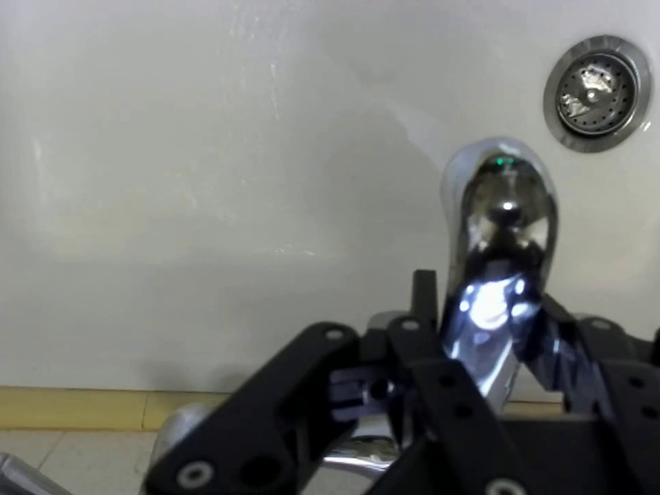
Seen from the camera, the faucet spout located at (x=510, y=220) lies at a depth of 14 cm.
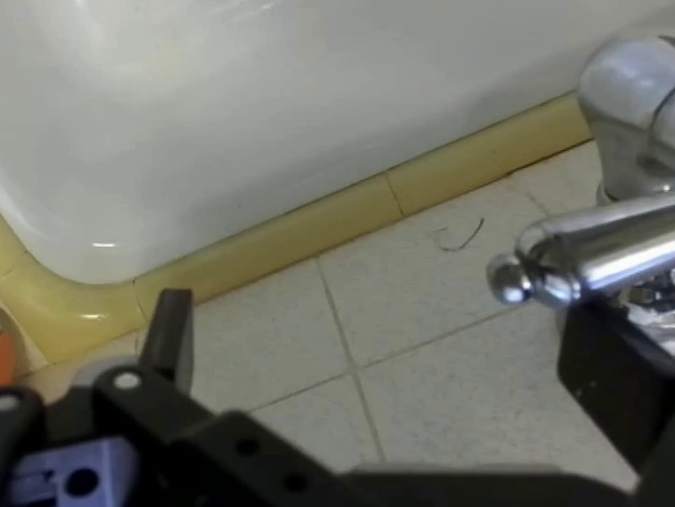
Seen from the camera, the point at (x=476, y=504) lies at a depth of 9 cm.
